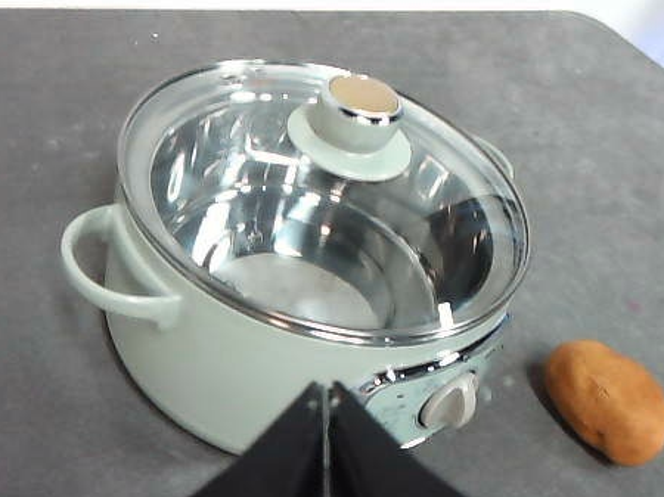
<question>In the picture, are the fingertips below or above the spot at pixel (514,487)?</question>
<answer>Above</answer>
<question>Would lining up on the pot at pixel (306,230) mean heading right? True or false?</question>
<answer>False</answer>
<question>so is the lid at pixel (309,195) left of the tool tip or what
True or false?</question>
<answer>True</answer>
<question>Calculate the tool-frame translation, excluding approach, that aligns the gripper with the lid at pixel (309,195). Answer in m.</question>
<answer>Left: 0.012 meters, then down: 0.048 meters</answer>
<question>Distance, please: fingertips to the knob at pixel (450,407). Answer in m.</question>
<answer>0.237 meters</answer>
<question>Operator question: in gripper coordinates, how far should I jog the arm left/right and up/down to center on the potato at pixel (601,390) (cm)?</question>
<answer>Right: 18.5 centimeters, then down: 16.2 centimeters</answer>
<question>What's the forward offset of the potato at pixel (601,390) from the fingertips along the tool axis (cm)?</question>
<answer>27.9 centimeters</answer>
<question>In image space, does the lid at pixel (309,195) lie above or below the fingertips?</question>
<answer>Above</answer>
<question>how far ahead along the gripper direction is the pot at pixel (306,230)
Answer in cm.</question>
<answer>36.7 centimeters</answer>
